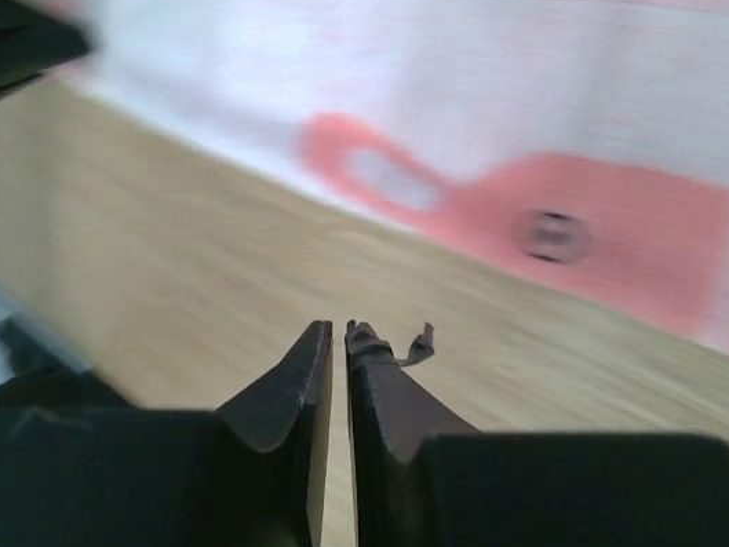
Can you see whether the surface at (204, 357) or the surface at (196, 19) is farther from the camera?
the surface at (204, 357)
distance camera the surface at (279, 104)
268 millimeters
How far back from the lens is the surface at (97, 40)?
328 millimeters
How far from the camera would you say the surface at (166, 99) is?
309 millimeters
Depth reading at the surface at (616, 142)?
195 millimeters
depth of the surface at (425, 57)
222 millimeters
